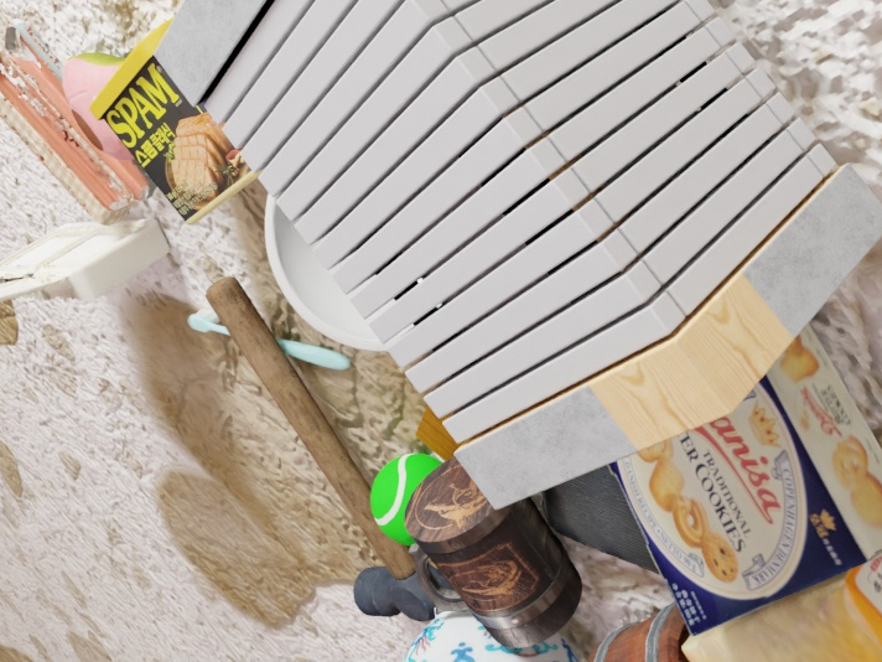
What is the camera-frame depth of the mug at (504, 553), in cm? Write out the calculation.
Edge pixels: (433, 471), (559, 631)
Physical size parallel to the image plane ≈ 13.7 cm
Apparent size = sqrt((559 - 433)^2 + (631 - 471)^2) = 204 px
Focal length ≈ 1140 px
Distance from the camera = focal length * physical size / apparent size = 1140 * 13.7 / 204 = 76.6 cm
